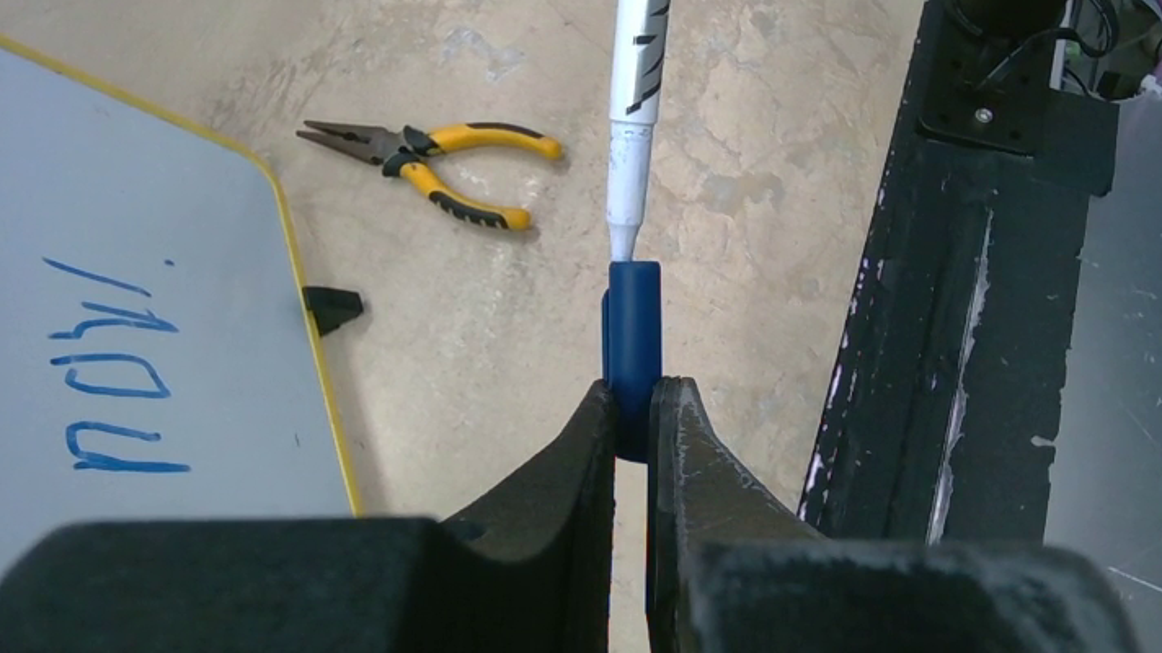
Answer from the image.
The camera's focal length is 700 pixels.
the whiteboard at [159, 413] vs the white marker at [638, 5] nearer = white marker
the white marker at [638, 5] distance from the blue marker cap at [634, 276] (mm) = 52
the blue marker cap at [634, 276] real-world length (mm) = 40
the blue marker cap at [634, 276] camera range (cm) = 14
